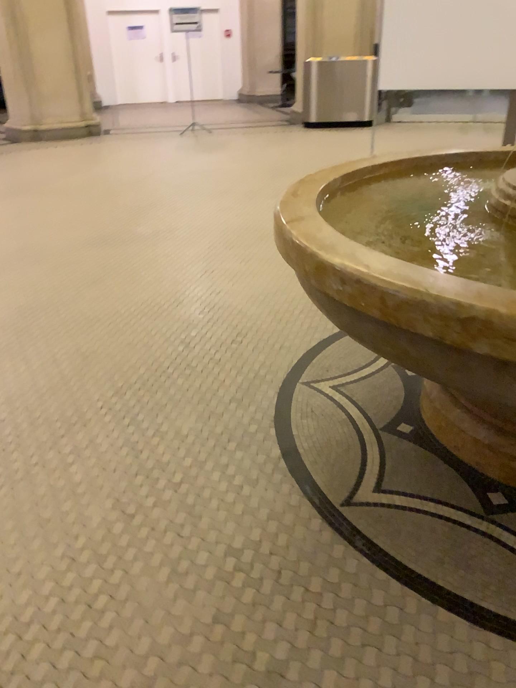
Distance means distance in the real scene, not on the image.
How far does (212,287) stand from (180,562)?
1.99 meters

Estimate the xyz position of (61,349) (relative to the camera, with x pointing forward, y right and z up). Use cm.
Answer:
(267, -91, -6)

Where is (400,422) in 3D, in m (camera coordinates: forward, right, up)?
(2.09, 0.53, -0.31)

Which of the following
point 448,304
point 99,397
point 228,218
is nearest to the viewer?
point 448,304

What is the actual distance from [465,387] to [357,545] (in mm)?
610

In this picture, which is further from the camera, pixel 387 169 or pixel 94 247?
pixel 94 247

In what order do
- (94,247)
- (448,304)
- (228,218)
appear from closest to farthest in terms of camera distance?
(448,304)
(94,247)
(228,218)

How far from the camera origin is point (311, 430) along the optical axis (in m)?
2.06

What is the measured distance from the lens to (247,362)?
2.51 metres

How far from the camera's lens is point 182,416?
2.15m

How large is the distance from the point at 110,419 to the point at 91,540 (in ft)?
1.97

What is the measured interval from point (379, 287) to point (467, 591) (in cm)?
82

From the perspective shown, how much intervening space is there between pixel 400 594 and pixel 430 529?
0.25 meters

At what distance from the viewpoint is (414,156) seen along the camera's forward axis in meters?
2.46

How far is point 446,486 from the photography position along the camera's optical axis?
177 centimetres

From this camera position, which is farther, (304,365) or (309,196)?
(304,365)

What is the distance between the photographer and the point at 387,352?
133cm

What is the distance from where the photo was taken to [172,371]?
2.46 m

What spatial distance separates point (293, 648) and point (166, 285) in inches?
93.6

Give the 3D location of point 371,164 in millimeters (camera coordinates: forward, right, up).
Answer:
(2299, 461, 698)

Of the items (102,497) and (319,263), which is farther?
(102,497)

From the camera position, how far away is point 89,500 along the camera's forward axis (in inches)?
69.2

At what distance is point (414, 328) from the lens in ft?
3.85
